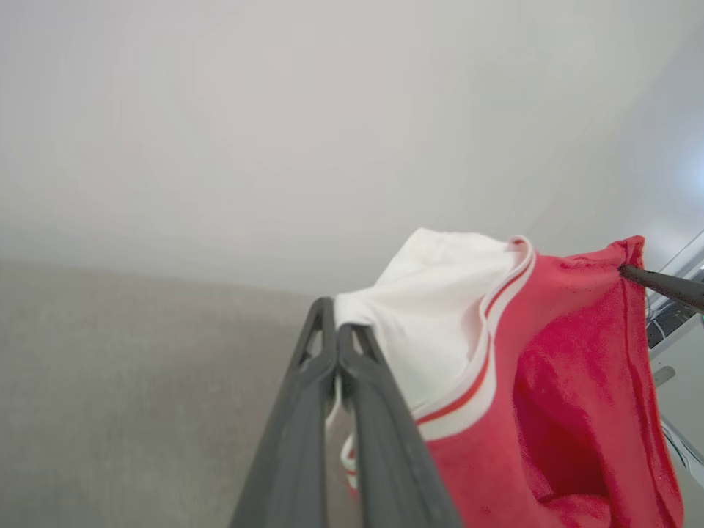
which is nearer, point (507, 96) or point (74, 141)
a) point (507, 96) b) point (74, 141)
b
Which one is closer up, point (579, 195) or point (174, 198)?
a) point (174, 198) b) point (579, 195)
a
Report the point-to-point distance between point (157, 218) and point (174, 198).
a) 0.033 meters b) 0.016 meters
a
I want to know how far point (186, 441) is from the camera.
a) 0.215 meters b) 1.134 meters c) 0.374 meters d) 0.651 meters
a
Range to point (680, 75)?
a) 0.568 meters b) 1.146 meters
a
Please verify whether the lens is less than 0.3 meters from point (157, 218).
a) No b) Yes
a
